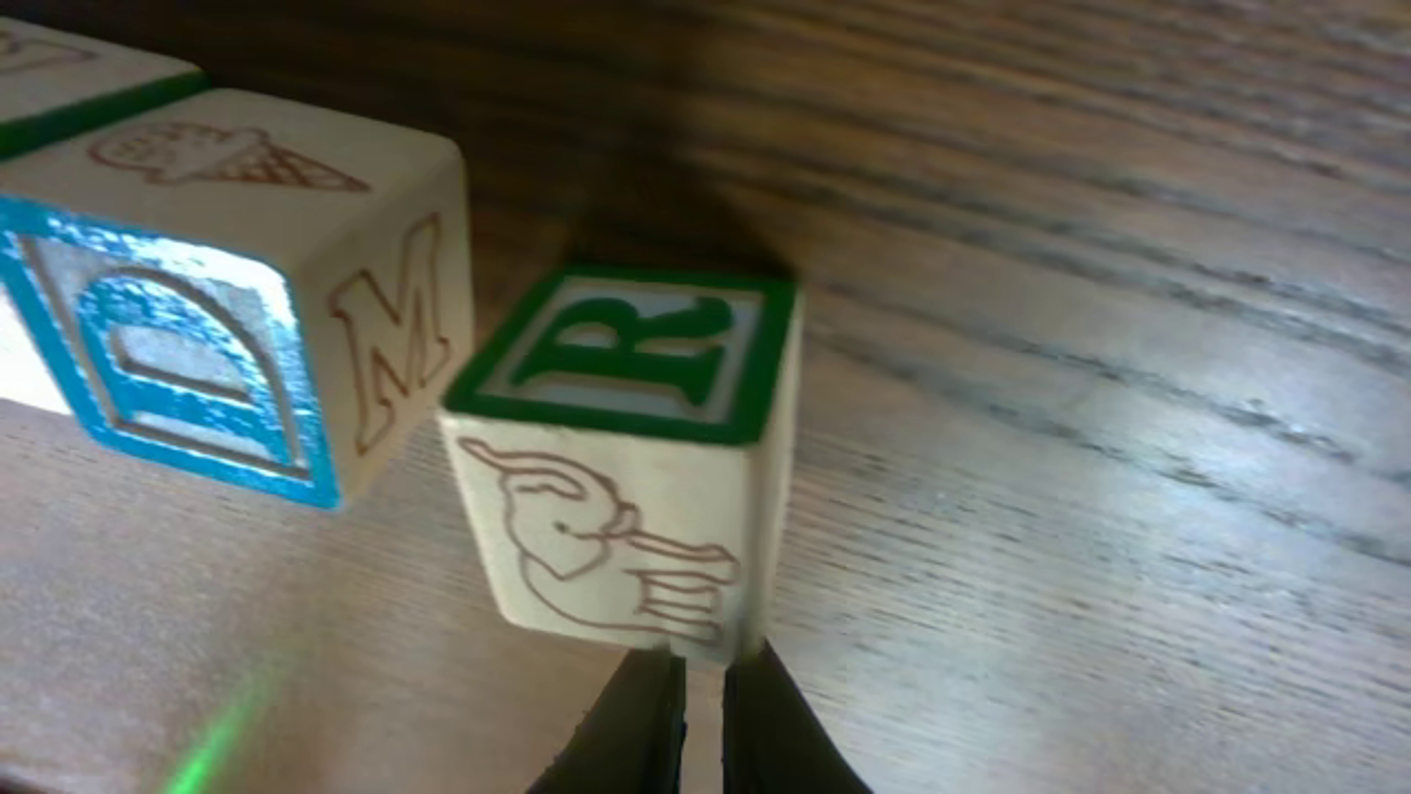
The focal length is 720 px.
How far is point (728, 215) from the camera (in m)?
0.077
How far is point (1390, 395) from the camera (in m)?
0.074
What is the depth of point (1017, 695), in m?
0.115
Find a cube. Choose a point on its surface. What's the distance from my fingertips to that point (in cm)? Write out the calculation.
Where the fingertips would meet: pixel (697, 657), depth ≈ 9.5 cm
Cube: pixel (620, 404), depth ≈ 6.5 cm
Ahead = object depth - fingertip depth = 6.5 - 9.5 = -3.0 cm
Right of the fingertips ≈ -0.7 cm
Down from the fingertips ≈ -3.4 cm
Total distance = √(ahead² + right² + down²) = √((-3.0)² + (-0.7)² + (-3.4)²) = 4.6 cm
